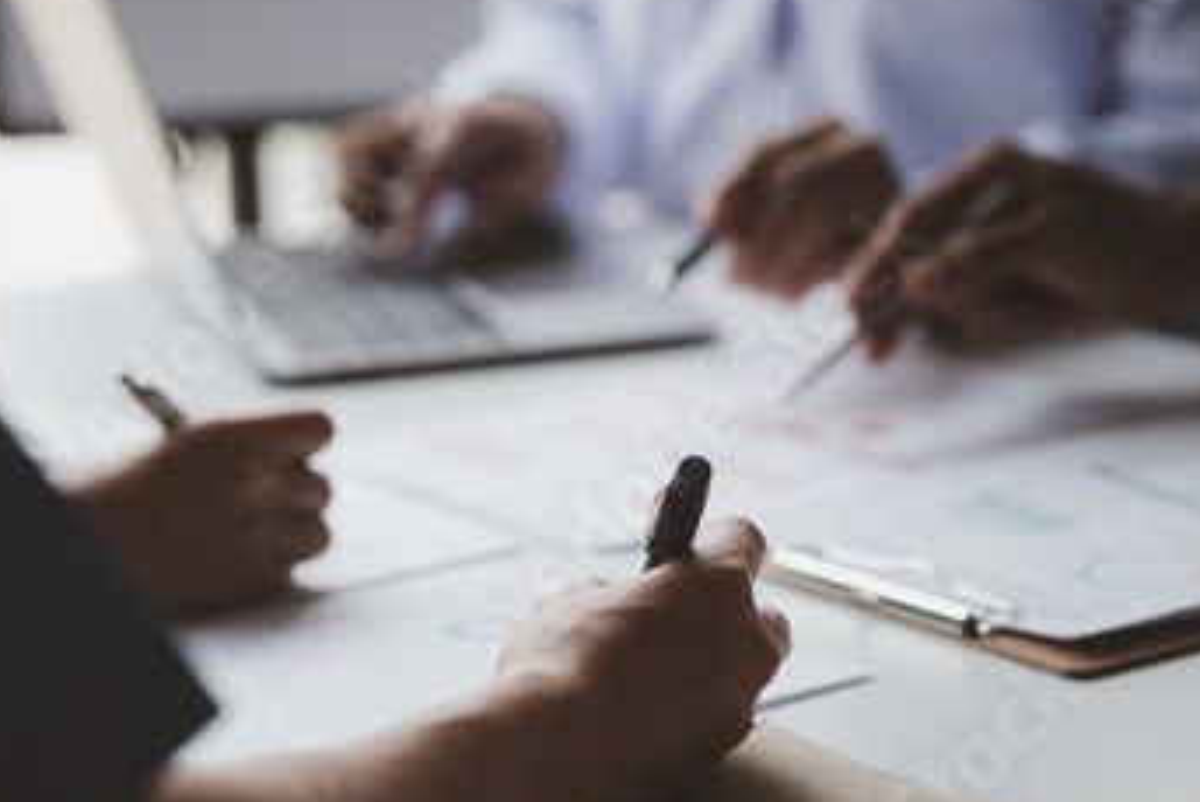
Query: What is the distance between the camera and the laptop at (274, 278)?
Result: 144.5 centimeters
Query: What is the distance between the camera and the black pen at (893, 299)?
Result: 127.1 centimeters
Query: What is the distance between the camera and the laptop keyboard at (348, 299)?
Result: 140.9 centimeters
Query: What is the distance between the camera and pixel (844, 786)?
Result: 90.3 centimeters
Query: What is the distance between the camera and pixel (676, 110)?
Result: 165.5 centimeters
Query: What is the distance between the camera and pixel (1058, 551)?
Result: 106.5 centimeters
